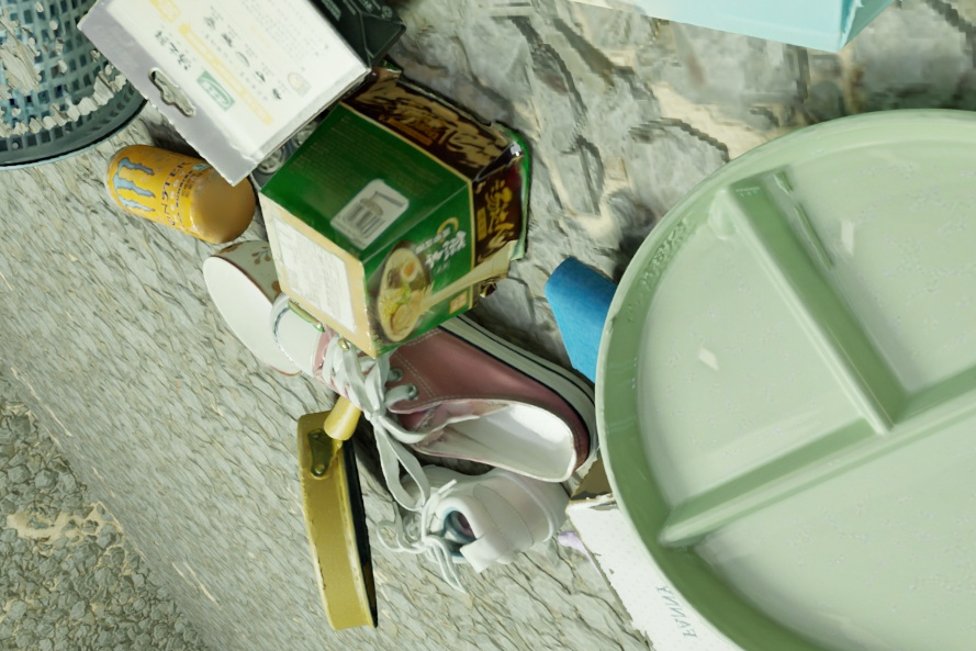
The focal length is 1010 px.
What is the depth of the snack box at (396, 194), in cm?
54.5
